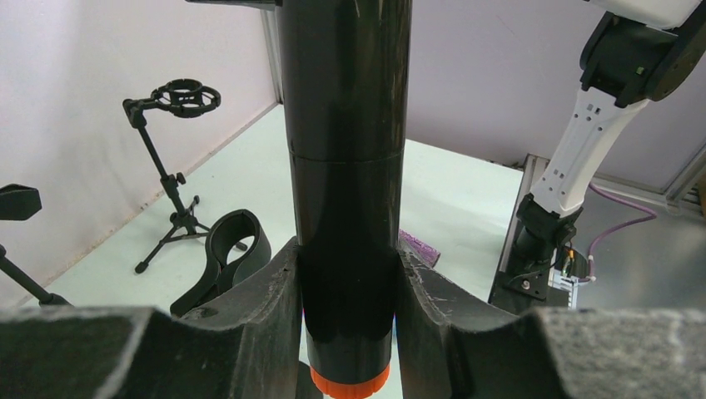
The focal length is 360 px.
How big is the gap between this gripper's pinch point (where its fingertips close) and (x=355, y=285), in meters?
0.038

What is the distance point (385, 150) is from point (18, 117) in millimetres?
698

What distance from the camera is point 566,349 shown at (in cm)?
3.2

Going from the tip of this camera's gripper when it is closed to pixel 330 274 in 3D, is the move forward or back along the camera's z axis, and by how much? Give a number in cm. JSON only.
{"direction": "back", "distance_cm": 3.8}

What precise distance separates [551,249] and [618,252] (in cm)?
17.0

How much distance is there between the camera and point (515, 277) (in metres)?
0.625

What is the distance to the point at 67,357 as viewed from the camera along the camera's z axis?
0.032m

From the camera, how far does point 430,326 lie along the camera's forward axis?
6.7 cm

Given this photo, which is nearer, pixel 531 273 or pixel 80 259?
pixel 531 273

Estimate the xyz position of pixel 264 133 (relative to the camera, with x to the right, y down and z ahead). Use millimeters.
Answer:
(-246, -180, 967)

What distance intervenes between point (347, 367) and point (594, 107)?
463 millimetres

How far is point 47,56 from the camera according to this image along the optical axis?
1.818ft

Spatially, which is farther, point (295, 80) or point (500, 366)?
point (295, 80)

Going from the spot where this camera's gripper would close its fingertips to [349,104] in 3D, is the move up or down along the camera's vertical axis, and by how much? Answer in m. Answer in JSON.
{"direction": "up", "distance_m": 0.043}

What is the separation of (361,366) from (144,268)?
0.654m

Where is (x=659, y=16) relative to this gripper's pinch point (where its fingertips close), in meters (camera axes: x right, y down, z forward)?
(0.283, -0.189, 0.180)

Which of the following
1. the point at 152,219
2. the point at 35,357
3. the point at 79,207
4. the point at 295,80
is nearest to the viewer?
the point at 35,357

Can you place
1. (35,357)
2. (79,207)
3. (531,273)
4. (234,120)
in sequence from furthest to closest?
(234,120) → (79,207) → (531,273) → (35,357)

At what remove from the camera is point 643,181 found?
796mm

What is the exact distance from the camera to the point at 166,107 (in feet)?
1.694

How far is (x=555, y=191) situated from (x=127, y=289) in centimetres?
72.4

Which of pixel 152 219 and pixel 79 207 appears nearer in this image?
pixel 79 207

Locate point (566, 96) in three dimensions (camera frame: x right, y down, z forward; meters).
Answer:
(0.447, -0.221, 0.753)

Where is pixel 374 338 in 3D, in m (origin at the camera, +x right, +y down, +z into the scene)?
(0.006, 0.048, 0.123)

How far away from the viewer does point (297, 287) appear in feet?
0.327

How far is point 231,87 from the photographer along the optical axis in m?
0.919
